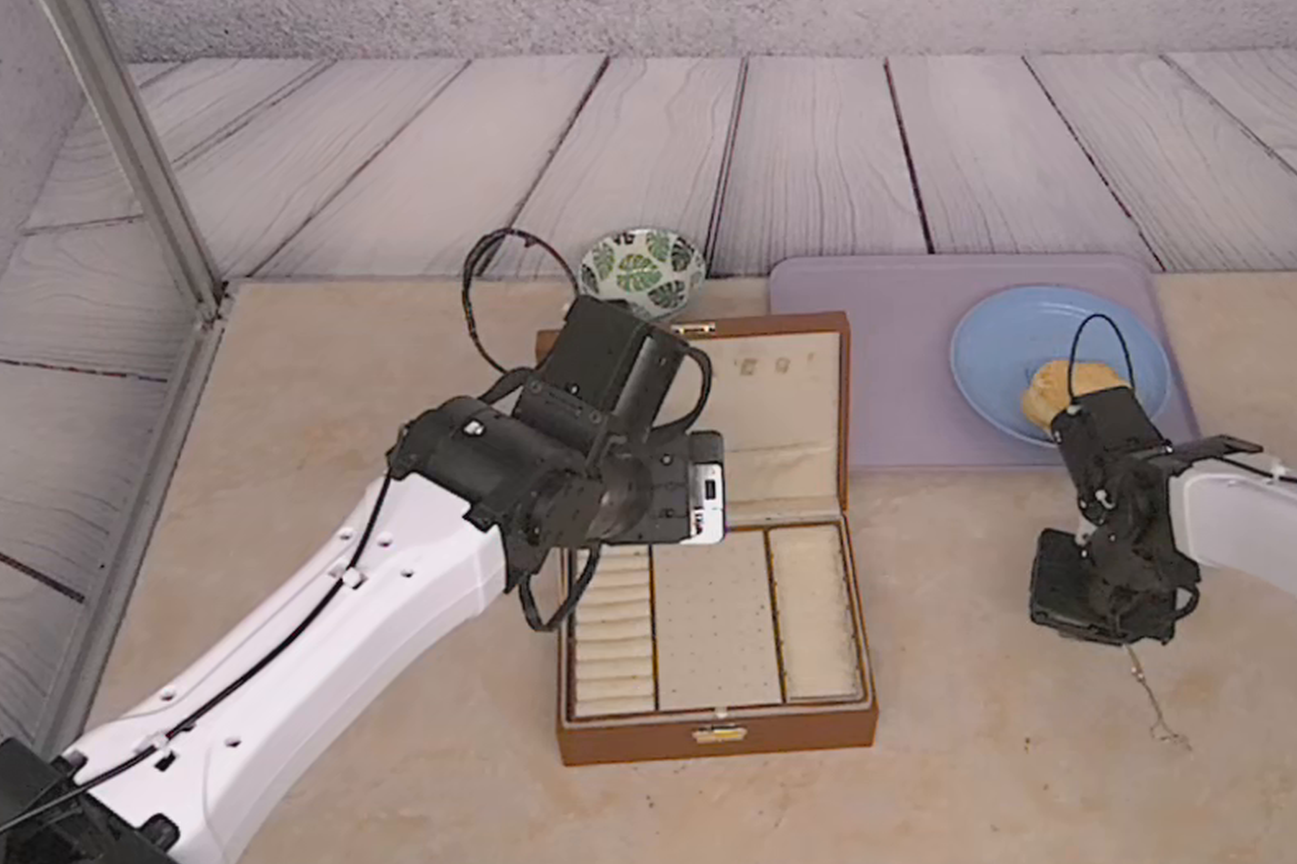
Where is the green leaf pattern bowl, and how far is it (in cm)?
(653, 269), 121.7 cm
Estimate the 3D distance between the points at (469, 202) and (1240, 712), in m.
0.812
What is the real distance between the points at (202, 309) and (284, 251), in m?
0.105
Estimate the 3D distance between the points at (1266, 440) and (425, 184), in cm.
80.9
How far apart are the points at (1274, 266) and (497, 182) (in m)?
0.786
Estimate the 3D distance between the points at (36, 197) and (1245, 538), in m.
0.918
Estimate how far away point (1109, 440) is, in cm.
81.7
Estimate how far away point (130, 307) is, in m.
1.124
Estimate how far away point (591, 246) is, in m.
1.208
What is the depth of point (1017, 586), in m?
1.014
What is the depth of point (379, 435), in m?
1.130
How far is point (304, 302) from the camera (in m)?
1.250
